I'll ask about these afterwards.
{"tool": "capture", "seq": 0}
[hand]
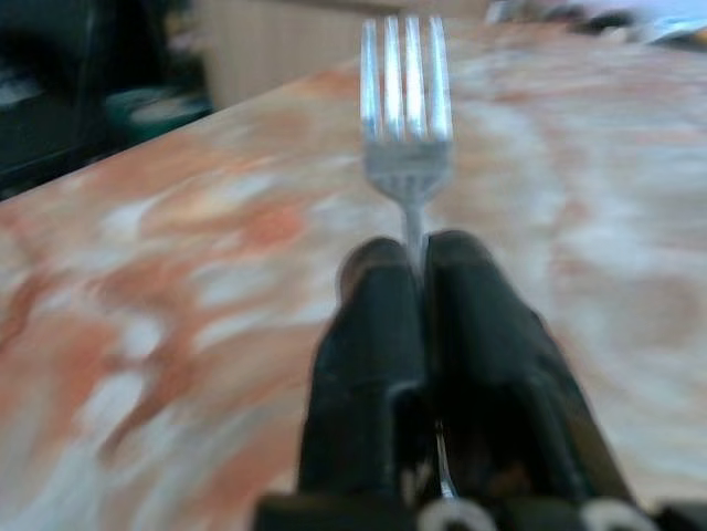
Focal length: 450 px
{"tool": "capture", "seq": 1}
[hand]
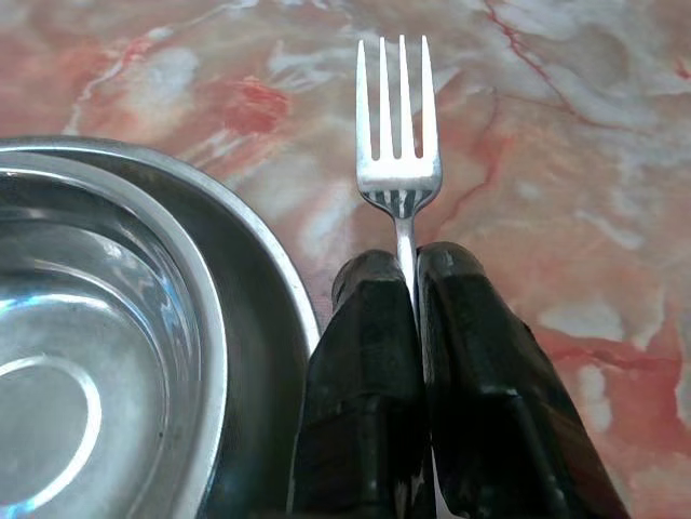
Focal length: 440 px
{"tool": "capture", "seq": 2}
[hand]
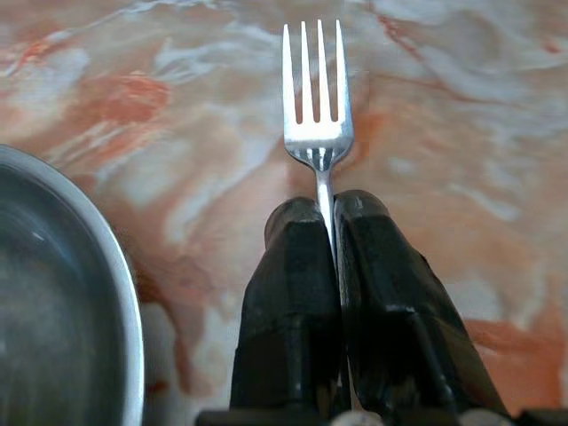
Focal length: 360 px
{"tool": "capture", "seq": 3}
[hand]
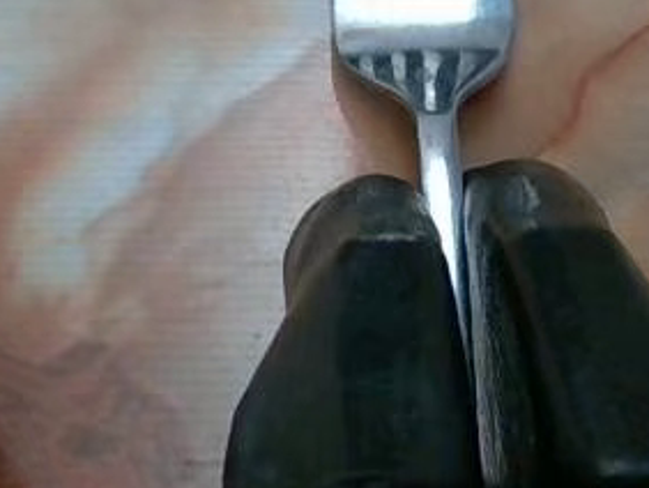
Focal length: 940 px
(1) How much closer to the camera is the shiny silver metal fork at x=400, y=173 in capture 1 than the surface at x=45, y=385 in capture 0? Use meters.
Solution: 0.074
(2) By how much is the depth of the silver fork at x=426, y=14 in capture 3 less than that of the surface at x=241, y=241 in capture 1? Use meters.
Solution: 0.025
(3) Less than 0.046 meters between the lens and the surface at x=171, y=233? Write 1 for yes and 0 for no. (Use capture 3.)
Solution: 0
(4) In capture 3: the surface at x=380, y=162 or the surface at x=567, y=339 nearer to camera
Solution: surface at x=567, y=339
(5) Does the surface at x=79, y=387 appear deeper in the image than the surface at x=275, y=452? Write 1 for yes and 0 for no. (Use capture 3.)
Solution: 1
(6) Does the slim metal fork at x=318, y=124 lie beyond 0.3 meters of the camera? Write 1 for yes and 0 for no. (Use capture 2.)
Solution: 0
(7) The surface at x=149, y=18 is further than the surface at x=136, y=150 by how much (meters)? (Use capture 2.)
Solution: 0.066
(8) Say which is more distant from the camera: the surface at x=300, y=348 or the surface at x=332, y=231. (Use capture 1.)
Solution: surface at x=332, y=231
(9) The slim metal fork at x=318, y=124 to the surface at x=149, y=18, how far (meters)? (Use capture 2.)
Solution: 0.186
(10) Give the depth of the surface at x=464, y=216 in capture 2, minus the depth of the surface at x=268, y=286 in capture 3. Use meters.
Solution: 0.049
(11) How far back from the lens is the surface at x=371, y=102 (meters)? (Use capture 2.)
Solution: 0.194
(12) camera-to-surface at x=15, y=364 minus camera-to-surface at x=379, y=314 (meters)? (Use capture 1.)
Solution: 0.069
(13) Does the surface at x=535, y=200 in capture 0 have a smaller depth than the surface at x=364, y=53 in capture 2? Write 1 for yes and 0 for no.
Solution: 0
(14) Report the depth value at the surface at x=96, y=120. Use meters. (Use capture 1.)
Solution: 0.215
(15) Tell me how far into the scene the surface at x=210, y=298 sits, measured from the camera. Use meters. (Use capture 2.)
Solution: 0.133
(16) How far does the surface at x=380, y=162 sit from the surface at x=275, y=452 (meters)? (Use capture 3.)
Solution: 0.052
